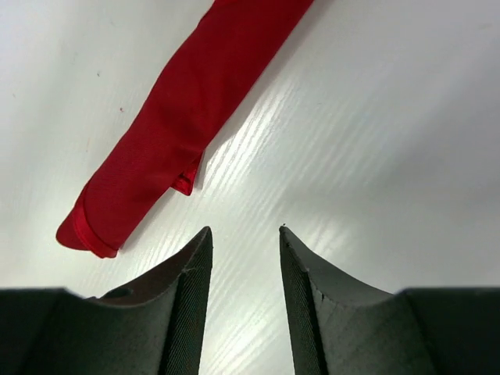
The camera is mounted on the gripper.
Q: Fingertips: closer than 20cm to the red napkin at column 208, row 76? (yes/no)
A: Yes.
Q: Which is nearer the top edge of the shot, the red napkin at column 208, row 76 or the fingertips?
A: The red napkin at column 208, row 76.
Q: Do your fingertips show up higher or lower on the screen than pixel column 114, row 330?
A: Higher.
